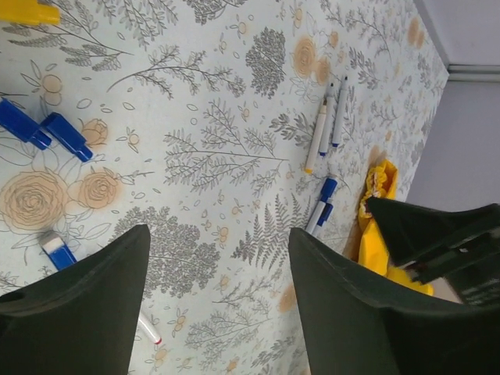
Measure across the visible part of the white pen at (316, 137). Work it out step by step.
Real span ≈ 8.8 cm
Endpoints: (307, 173), (326, 101)
Span in pixels = sqrt((326 - 307)^2 + (173 - 101)^2) = 74 px
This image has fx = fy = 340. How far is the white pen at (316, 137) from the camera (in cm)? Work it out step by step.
Distance = focal length * real span / span in pixels = 340 * 8.8 / 74 = 40.4 cm
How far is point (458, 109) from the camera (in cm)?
73.0
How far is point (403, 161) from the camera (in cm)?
64.7
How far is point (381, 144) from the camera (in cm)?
55.4
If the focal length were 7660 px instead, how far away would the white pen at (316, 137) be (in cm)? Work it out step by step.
Distance = focal length * real span / span in pixels = 7660 * 8.8 / 74 = 910.9 cm
